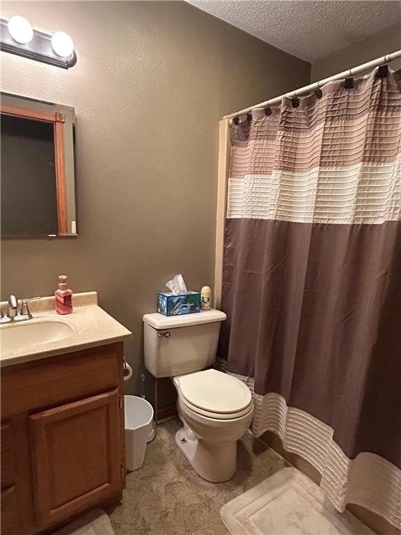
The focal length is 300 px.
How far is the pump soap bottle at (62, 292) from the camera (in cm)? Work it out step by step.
Endpoints: (63, 274), (64, 314)
Physical size ≈ 18.8 cm
Size in the image = √((64 − 63)² + (314 − 274)²) = 40 px
Depth = focal length × physical size ÷ size in the image = 300 × 18.8 ÷ 40 = 141.0 cm
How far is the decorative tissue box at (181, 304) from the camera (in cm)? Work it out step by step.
Endpoints: (157, 304), (200, 303)
Physical size ≈ 25.4 cm
Size in the image = √((200 − 157)² + (304 − 303)²) = 43 px
Depth = focal length × physical size ÷ size in the image = 300 × 25.4 ÷ 43 = 177.2 cm
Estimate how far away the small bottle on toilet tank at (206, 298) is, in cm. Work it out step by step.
Endpoints: (205, 285), (205, 310)
Physical size ≈ 15.6 cm
Size in the image = 310 − 285 = 25 px
Depth = focal length × physical size ÷ size in the image = 300 × 15.6 ÷ 25 = 187.2 cm
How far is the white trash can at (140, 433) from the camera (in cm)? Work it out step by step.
Endpoints: (134, 395), (134, 471)
Physical size ≈ 38.9 cm
Size in the image = 471 − 395 = 76 px
Depth = focal length × physical size ÷ size in the image = 300 × 38.9 ÷ 76 = 153.6 cm
